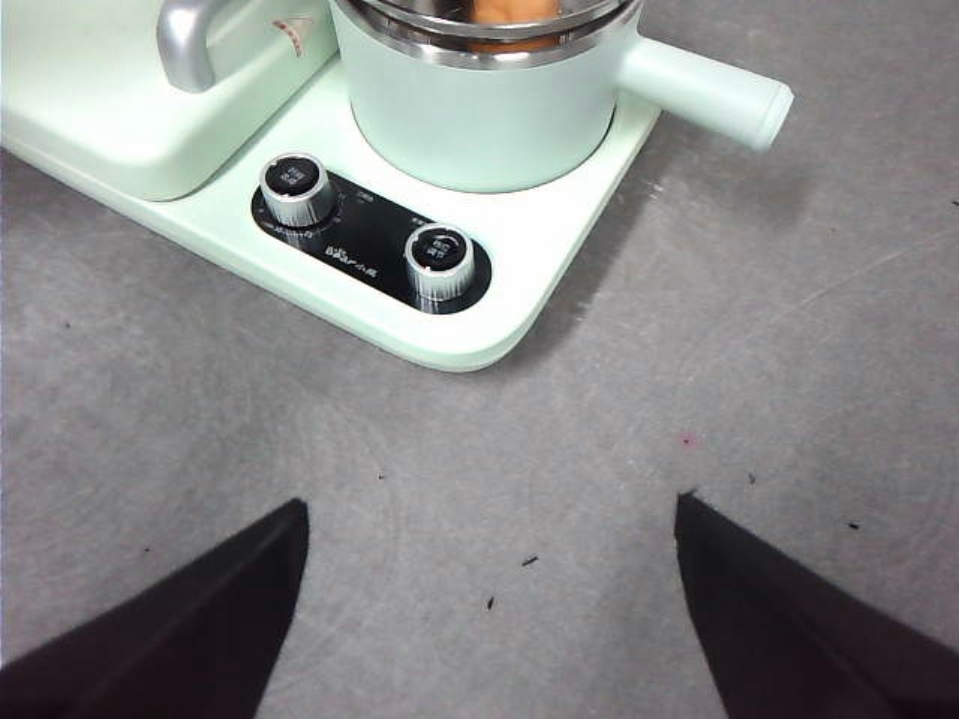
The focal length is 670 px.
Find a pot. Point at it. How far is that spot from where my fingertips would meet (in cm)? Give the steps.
Where the fingertips would meet: at (496, 519), depth ≈ 12.3 cm
Pot: at (474, 105), depth ≈ 31.2 cm
Ahead = object depth - fingertip depth = 31.2 - 12.3 = 18.9 cm
Right of the fingertips ≈ -0.9 cm
Down from the fingertips ≈ -14.6 cm
Total distance = sqrt(ahead^2 + right^2 + down^2) = sqrt(18.9^2 + (-0.9)^2 + (-14.6)^2) = 23.9 cm
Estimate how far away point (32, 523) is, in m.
0.33
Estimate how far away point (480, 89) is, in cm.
30.3
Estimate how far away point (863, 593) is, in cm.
32.7
